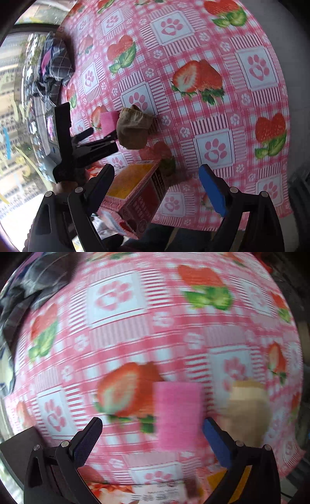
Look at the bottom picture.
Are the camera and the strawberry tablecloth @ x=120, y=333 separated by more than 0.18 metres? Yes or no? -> no
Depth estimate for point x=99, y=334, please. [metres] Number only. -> 0.114
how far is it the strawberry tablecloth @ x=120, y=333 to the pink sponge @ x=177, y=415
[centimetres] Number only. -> 9.9
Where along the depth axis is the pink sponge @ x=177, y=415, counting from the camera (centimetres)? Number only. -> 10.1
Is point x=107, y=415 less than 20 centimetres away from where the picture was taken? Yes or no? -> yes
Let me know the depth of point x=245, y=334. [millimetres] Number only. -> 114
